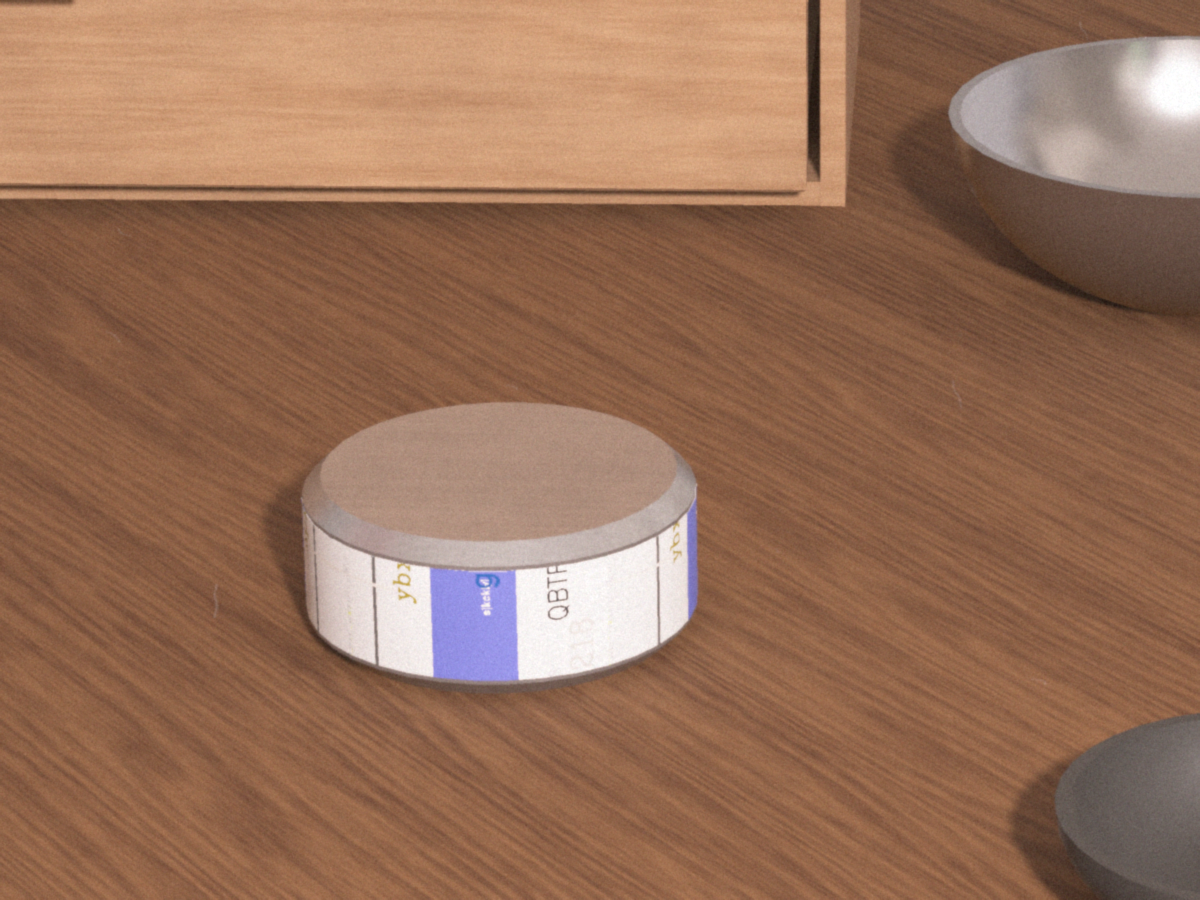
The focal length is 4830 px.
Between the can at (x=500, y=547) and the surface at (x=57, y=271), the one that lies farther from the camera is the surface at (x=57, y=271).
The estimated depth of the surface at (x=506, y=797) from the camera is 38.3 inches.
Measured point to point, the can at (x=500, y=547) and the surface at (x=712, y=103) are 11.6 inches apart.
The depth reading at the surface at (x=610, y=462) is 41.0 inches.
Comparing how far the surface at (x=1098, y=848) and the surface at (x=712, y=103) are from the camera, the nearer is the surface at (x=1098, y=848).
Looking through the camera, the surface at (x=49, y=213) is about 51.1 inches away.
